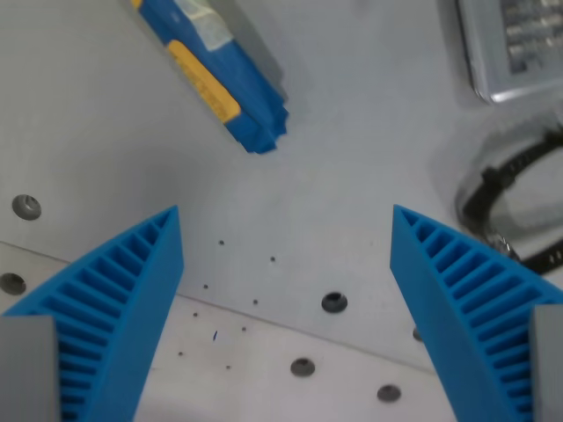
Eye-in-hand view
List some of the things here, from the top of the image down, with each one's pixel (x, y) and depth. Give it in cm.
1. blue snack package: [198, 39], 26.5 cm
2. black watch strap: [476, 213], 31.4 cm

